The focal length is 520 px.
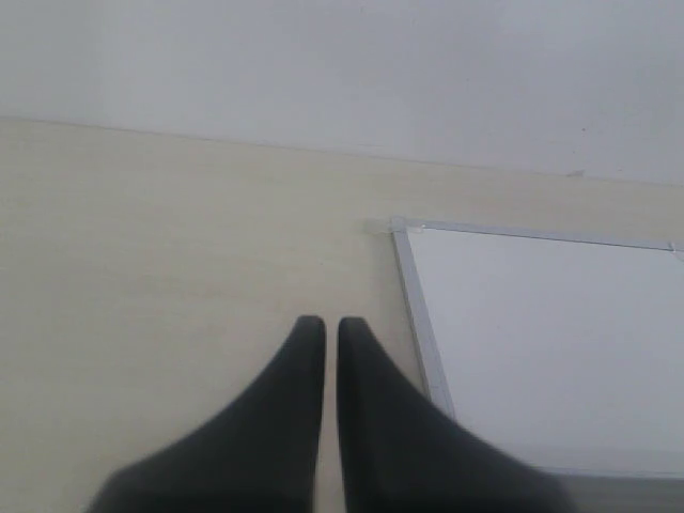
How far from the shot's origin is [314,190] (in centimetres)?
58.3

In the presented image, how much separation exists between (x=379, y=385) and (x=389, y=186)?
540 mm

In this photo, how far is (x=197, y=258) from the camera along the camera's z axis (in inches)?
17.99

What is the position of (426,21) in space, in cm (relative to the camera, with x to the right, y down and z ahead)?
(9.8, -23.7, 59.5)

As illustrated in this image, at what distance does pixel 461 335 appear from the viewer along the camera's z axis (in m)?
0.399

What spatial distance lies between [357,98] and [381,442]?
2.001 feet

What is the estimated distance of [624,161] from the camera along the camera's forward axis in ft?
2.273

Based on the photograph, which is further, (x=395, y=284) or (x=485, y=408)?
(x=395, y=284)

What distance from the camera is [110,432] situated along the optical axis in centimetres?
31.2

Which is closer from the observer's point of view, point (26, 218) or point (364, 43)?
point (26, 218)

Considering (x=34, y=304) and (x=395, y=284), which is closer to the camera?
(x=34, y=304)

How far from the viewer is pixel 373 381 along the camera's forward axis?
8.7 centimetres

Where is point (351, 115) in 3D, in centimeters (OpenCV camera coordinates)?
(1.4, -14.6, 65.6)

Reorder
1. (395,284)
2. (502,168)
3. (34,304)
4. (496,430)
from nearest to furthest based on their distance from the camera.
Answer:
(496,430) < (34,304) < (395,284) < (502,168)

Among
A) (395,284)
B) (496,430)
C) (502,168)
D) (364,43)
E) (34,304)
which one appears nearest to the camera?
(496,430)

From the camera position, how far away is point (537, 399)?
353 millimetres

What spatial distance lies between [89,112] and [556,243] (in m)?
0.563

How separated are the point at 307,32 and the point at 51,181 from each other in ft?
1.036

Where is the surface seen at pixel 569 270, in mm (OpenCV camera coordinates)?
(209, 35, 484)

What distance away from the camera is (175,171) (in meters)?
0.583

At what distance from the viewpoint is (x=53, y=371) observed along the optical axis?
0.344 metres

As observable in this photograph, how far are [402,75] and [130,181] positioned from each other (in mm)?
332

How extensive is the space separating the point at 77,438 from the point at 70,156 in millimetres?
376
